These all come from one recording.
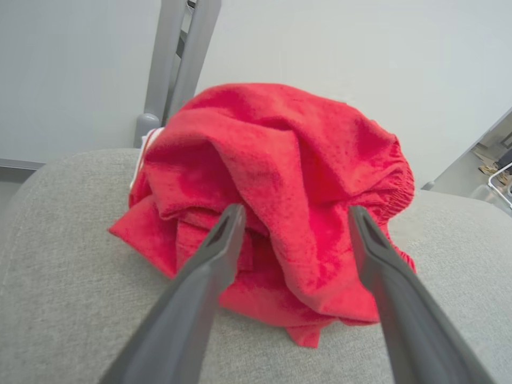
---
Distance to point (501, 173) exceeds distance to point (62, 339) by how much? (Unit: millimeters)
Point (501, 173) sits 2272 mm further back.
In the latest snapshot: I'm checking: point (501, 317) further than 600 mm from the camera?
Nope
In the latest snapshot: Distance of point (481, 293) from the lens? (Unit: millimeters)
About 292 mm.
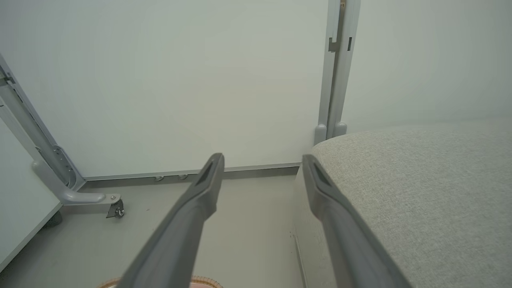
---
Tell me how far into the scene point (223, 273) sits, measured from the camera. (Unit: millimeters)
Estimated at 544 mm.
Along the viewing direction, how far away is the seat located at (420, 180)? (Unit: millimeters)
The camera is 261 mm from the seat located at (420, 180).
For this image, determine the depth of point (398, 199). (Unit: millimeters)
I'd say 246 mm.
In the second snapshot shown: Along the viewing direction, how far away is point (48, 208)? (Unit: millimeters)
654 mm, roughly.
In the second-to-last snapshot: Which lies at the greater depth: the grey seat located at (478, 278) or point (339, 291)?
That's the grey seat located at (478, 278).
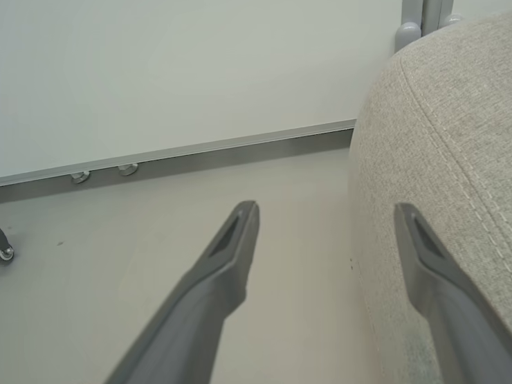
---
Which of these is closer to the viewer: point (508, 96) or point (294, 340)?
It looks like point (508, 96) is nearer.
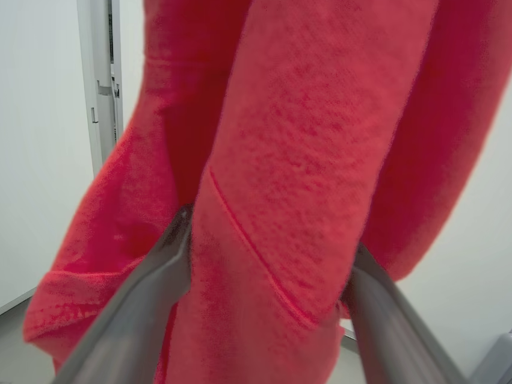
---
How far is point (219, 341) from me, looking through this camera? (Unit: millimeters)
Depth: 90 mm.
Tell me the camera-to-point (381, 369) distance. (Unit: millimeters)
Depth: 59 mm.
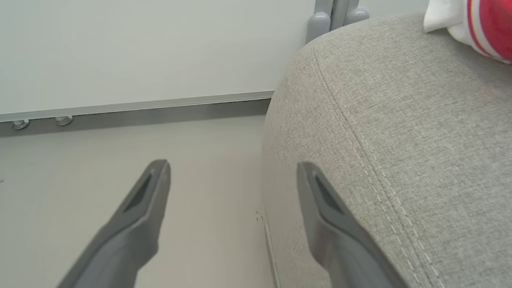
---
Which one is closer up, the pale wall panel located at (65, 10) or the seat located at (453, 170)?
The seat, I think.
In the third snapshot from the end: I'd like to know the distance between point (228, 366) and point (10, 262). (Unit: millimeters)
I get 506 mm.
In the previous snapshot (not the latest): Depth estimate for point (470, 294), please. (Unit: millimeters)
553 mm or so.
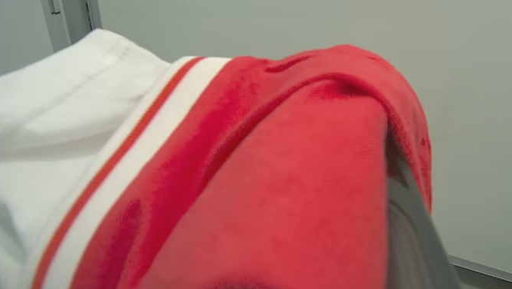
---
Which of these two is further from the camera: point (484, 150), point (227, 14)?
The more distant is point (227, 14).
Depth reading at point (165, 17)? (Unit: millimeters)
Around 766 mm.
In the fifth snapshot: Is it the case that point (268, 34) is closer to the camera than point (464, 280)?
Nope
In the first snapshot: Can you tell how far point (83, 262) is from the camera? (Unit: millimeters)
It's roughly 192 mm from the lens.
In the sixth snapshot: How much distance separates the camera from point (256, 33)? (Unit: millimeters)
I'd estimate 675 mm.
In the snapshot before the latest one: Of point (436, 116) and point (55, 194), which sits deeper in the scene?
The more distant is point (55, 194).
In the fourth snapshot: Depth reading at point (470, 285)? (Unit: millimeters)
The camera is 549 mm from point (470, 285).
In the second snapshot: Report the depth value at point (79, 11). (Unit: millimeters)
Around 492 mm.
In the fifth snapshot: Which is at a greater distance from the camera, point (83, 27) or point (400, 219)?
That would be point (83, 27).
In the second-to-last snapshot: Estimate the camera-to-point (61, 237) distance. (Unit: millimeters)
Around 530 mm.
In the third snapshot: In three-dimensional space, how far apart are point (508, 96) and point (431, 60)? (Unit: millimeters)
About 74 mm, straight-line.
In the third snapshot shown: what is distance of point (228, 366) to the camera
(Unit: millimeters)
I'd estimate 455 mm.
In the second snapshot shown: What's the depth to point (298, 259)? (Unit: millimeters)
That's 561 mm.
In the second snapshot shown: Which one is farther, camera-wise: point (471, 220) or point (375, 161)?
That's point (375, 161).
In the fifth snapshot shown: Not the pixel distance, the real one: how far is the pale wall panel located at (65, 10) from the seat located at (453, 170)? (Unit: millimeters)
613 mm
